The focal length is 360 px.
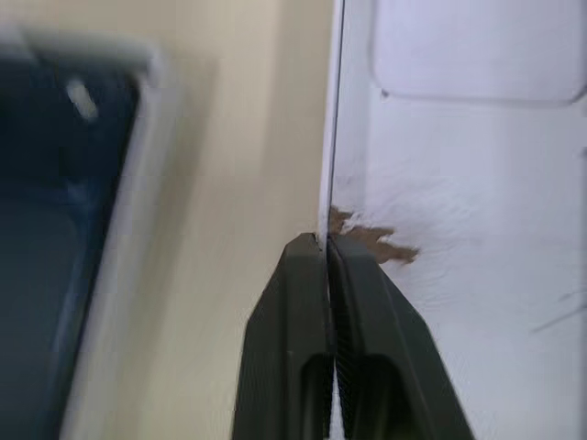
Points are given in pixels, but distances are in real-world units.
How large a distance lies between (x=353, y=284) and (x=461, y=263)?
0.057 m

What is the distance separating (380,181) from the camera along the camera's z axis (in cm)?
11.4

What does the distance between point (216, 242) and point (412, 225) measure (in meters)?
0.065

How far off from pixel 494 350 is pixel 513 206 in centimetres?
4.4

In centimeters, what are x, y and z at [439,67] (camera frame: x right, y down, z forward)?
(5.0, -5.0, 11.8)

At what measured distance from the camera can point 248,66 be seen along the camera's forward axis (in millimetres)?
134

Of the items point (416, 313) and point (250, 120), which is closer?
point (416, 313)

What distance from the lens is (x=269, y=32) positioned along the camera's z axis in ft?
0.439

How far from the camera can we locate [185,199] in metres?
0.127

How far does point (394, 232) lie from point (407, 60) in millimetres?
58

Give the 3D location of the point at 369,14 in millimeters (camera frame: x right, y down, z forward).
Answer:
(27, -69, 121)

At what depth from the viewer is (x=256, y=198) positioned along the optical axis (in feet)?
0.418

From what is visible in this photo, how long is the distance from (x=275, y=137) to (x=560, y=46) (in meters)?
0.101

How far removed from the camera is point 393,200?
114mm

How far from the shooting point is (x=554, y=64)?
0.390 ft

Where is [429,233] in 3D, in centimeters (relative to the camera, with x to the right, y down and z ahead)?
(4.4, 0.4, 11.2)

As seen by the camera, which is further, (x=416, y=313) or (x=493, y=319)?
(x=493, y=319)

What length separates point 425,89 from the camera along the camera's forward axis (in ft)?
0.384

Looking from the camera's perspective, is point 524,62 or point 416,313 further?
point 524,62

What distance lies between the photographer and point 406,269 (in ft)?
0.362

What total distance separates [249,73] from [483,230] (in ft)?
0.317
